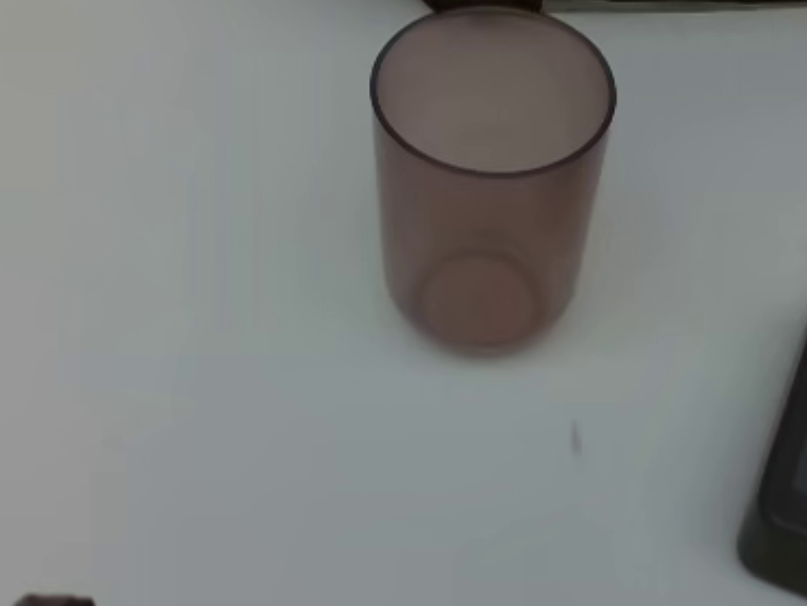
the cup located at (493, 99) length estimate (meters) = 0.108
breadth of the cup located at (493, 99) (meters) = 0.062
